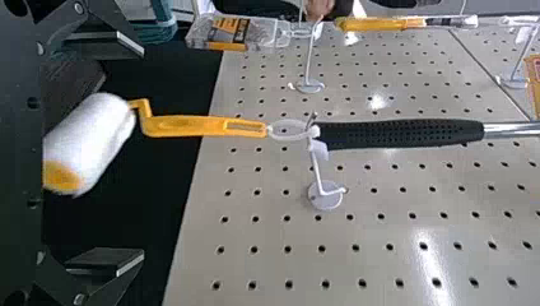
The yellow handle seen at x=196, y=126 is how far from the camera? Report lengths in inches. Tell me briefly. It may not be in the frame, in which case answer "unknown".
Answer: Along the camera's viewing axis, the yellow handle seen at x=196, y=126 is 8.1 inches out.
